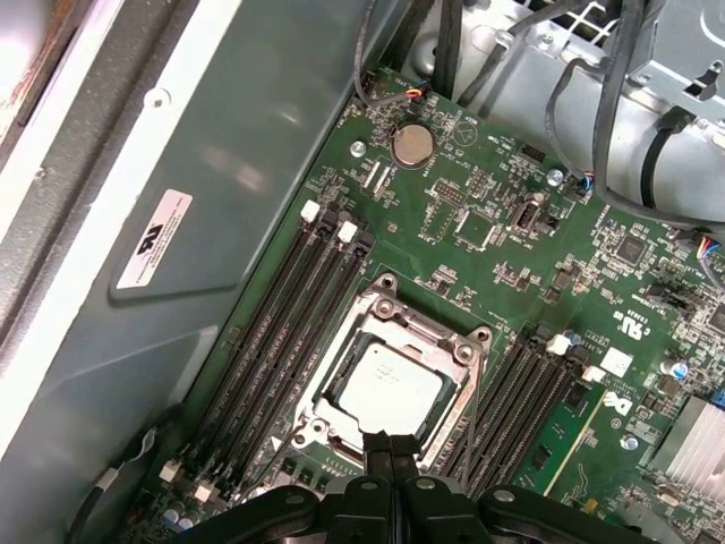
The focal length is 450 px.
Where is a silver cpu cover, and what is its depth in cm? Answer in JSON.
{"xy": [397, 373], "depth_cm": 22.3}
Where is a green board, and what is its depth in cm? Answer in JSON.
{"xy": [467, 269], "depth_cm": 22.9}
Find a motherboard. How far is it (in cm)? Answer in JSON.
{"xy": [446, 294], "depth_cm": 23.0}
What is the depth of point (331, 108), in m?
0.219
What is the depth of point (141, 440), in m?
0.214
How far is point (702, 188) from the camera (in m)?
0.236
